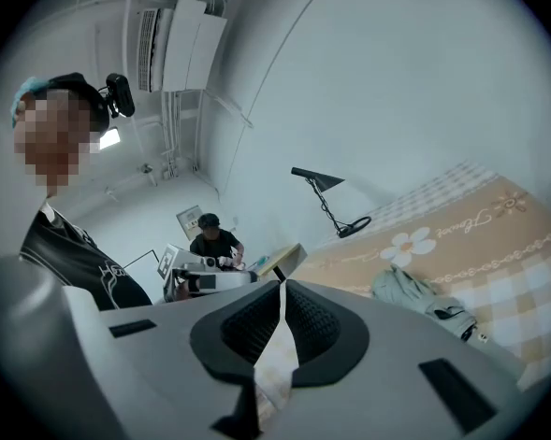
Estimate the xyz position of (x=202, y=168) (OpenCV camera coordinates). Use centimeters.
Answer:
(-151.9, -104.8, 263.5)

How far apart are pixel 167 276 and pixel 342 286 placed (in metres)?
0.466

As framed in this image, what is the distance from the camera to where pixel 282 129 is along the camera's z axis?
1.073m

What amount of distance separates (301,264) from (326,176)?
55.0 centimetres

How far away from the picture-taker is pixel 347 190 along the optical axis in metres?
0.950

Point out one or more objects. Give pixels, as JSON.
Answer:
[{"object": "umbrella", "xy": [424, 297]}]

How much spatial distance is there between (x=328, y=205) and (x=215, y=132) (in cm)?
188.3

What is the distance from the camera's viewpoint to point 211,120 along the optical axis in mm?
1688

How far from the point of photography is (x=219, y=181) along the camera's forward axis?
243.4 centimetres

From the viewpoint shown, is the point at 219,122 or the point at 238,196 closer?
the point at 219,122

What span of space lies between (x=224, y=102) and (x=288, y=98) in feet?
3.106

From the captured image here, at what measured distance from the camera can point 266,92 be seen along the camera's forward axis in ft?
3.188

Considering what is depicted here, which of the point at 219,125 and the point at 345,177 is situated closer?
the point at 345,177

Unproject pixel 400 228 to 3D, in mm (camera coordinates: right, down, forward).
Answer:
(472, 39, 426)

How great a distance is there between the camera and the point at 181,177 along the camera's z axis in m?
2.526

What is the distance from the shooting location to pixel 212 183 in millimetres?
2694

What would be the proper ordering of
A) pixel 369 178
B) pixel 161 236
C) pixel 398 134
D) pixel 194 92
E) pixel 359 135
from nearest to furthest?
pixel 398 134
pixel 359 135
pixel 369 178
pixel 194 92
pixel 161 236

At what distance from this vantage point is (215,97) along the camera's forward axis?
4.387 feet
